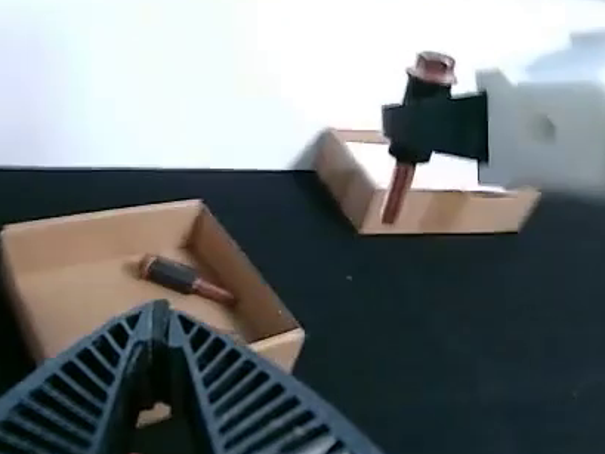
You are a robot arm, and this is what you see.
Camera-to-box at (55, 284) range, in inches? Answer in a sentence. I'd say 17.9 inches.
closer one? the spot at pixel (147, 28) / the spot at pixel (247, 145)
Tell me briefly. The spot at pixel (147, 28), it seems.
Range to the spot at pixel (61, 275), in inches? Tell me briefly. Maybe 18.2 inches.
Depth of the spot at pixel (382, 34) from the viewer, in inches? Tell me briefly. Close to 26.7 inches.
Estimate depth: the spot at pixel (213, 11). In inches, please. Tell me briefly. Roughly 22.8 inches from the viewpoint.
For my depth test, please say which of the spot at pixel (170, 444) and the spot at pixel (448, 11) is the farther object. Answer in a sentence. The spot at pixel (448, 11) lies farther out.
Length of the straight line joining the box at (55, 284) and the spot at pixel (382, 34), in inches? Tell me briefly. Somewhere around 16.0 inches.
